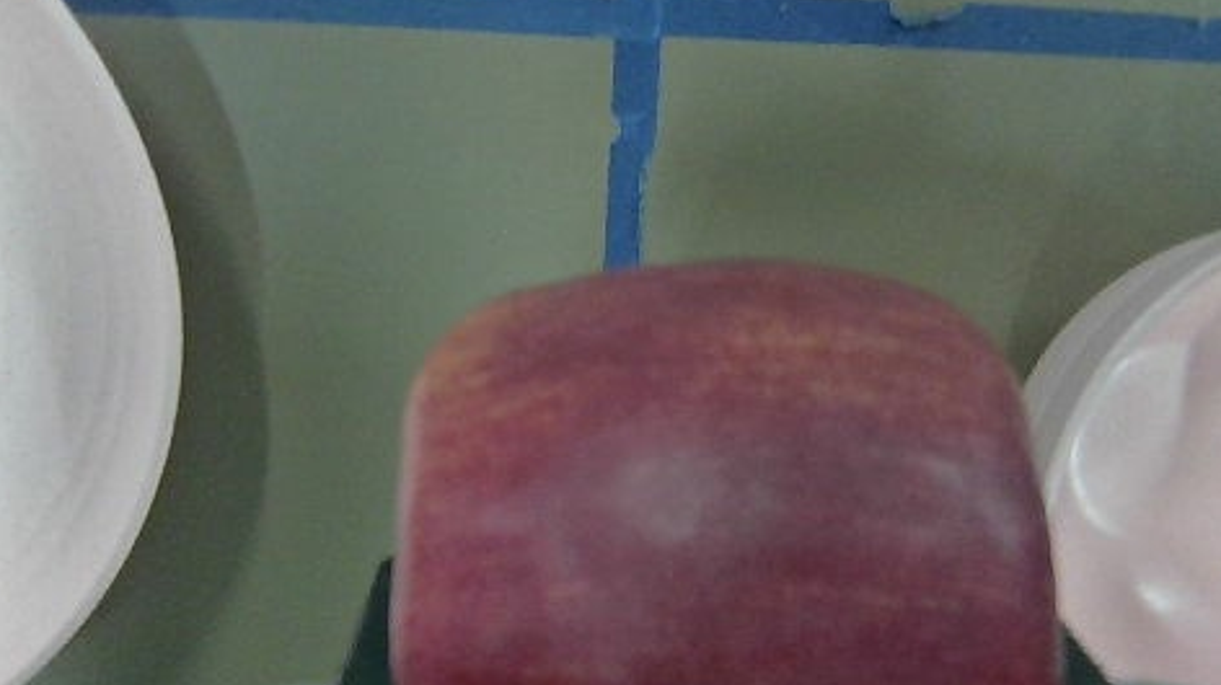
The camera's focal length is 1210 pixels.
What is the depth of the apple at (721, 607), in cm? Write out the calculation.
True span ≈ 6.9 cm
Edge pixels: (394, 607), (1054, 607)
Span in the image = 1054 - 394 = 660 px
Distance = focal length · true span / span in the image = 1210 · 6.9 / 660 = 12.7 cm
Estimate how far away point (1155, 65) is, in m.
0.264
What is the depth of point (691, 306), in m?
0.139
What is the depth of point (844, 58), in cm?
25.5
